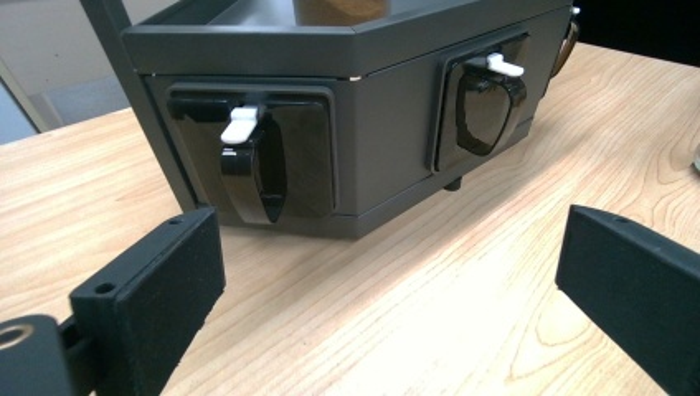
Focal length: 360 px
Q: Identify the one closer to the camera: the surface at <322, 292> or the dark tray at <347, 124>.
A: the dark tray at <347, 124>
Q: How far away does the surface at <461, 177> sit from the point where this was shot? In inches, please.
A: 11.5 in
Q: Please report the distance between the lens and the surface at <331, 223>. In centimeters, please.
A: 23.4 cm
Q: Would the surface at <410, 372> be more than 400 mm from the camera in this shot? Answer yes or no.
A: no
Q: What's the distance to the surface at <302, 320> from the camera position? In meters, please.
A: 0.203 m
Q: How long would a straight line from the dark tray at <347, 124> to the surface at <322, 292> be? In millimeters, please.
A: 102 mm
